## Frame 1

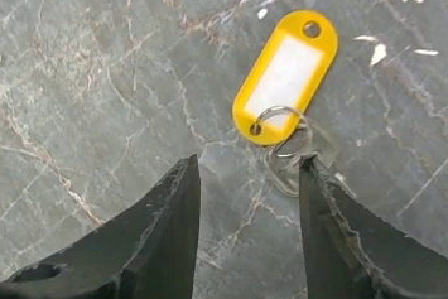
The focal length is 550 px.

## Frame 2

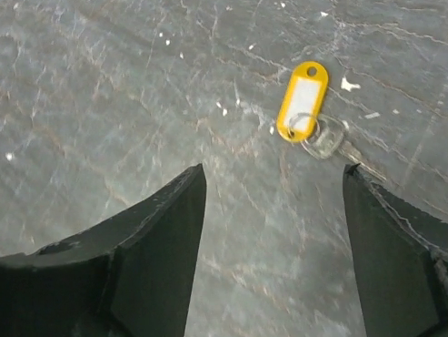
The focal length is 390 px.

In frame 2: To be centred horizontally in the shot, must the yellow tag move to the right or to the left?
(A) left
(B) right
(A)
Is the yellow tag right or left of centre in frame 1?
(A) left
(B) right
(B)
